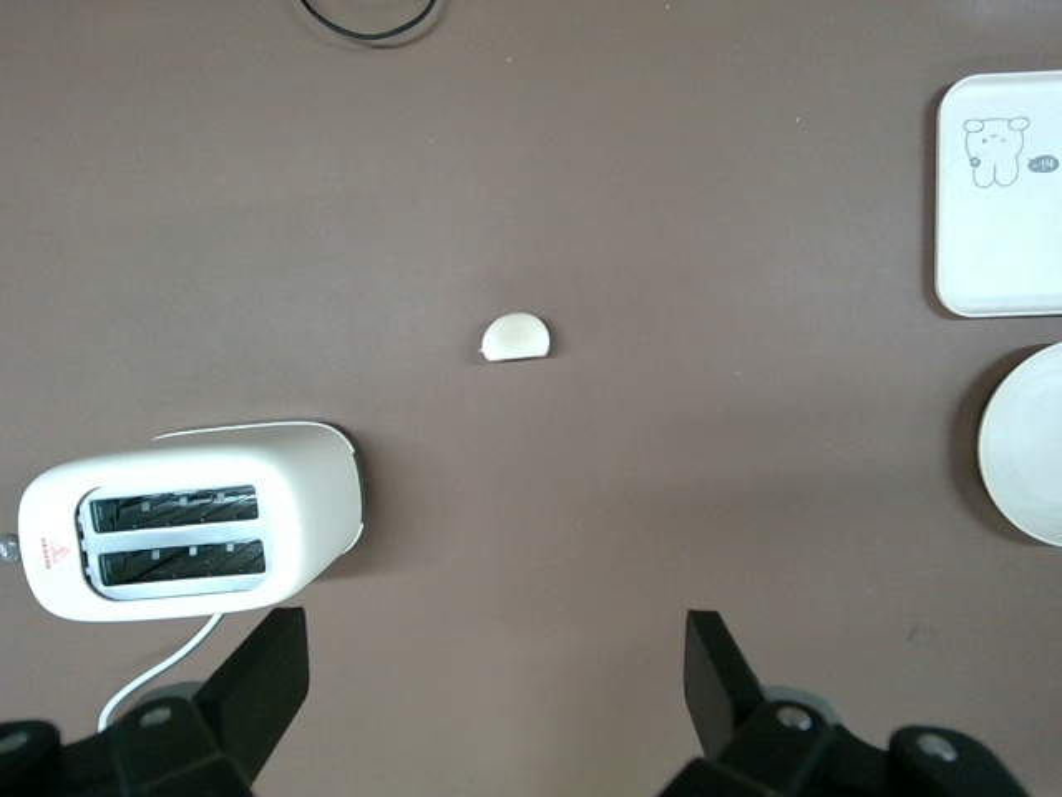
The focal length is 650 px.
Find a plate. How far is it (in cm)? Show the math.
Location: (1019, 447)
Edges: (1020, 366), (1020, 528)
Span in pixels = 528 - 366 = 162 px
Physical span ~ 15.5 cm
Distance = focal length * physical span / span in pixels = 650 * 15.5 / 162 = 62.2 cm
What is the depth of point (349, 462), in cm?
61.1
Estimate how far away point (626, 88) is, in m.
0.60
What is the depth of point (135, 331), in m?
0.63
